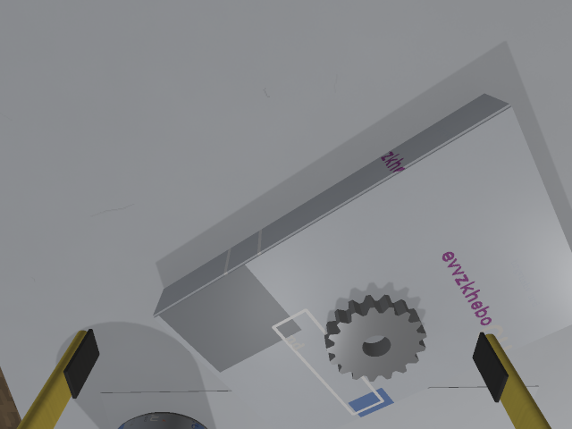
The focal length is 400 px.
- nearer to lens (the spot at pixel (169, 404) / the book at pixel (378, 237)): The book at pixel (378, 237)
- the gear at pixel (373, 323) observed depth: 20 cm
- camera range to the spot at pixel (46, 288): 22 cm
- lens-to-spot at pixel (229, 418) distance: 28 cm
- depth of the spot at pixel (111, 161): 19 cm
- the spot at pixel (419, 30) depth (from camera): 17 cm
